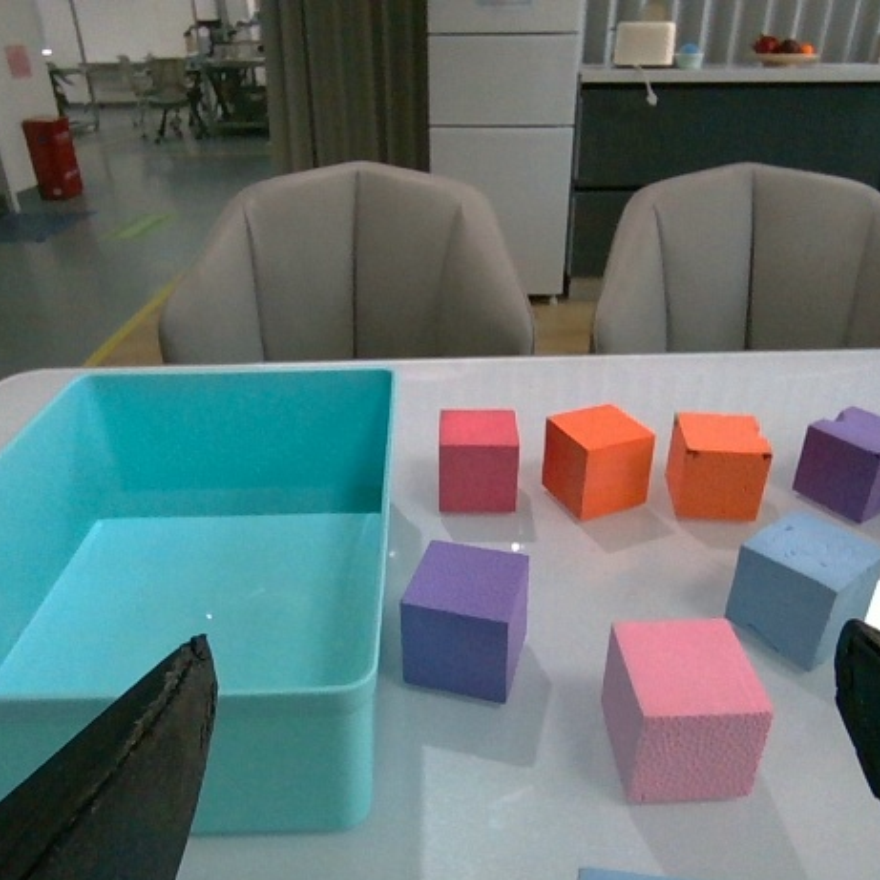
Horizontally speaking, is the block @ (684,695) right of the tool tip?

yep

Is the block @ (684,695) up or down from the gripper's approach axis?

down

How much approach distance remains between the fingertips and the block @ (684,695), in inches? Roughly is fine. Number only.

6

